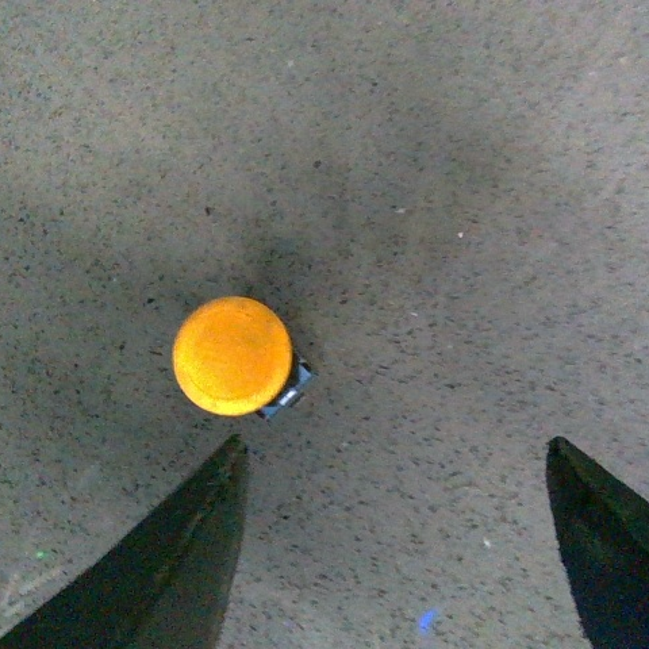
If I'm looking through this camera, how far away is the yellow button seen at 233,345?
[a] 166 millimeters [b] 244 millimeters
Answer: a
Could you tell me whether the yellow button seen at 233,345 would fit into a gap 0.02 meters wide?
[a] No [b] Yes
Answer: a
